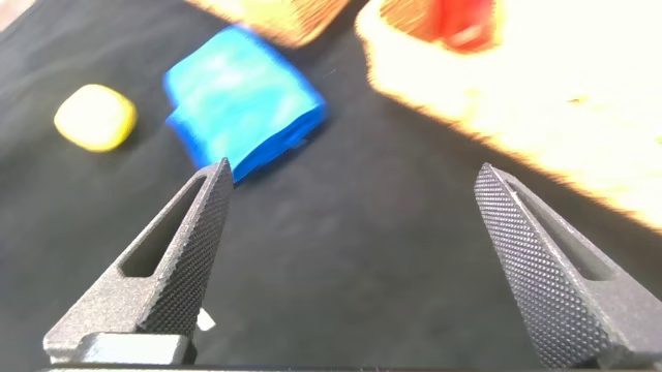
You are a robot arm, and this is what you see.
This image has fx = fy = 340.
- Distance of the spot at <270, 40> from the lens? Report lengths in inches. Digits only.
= 15.6
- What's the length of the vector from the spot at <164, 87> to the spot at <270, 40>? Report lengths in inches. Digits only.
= 5.7
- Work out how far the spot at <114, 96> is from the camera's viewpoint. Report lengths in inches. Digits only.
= 15.0
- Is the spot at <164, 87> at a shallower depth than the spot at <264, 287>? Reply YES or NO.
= NO
